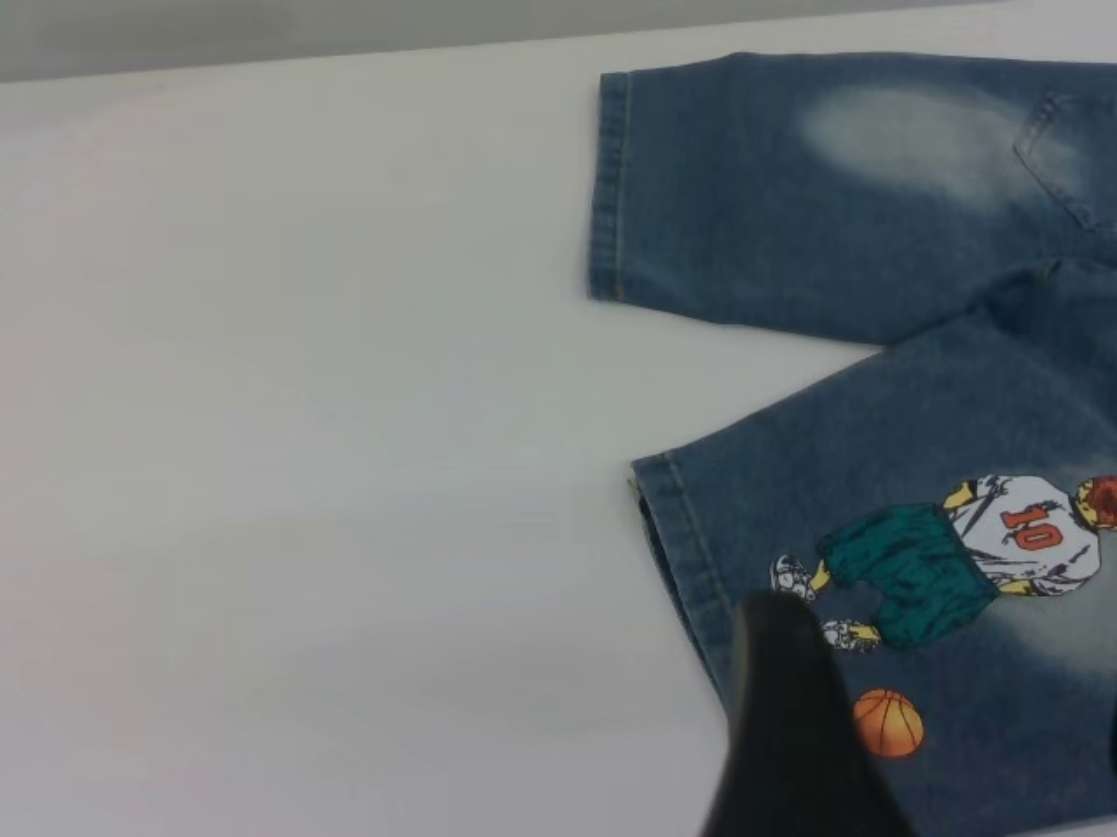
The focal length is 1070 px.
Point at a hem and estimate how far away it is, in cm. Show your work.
Position in the image: (704, 605)
Endpoints: (668, 588), (715, 570)
Size in the image = √((715 − 668)² + (588 − 570)²) = 50 px
Real size ≈ 2.2 cm
Depth = focal length × real size ÷ size in the image = 1070 × 2.2 ÷ 50 = 47.1 cm
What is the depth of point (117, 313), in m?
0.579
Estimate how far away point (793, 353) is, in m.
0.546
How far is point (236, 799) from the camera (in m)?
0.427
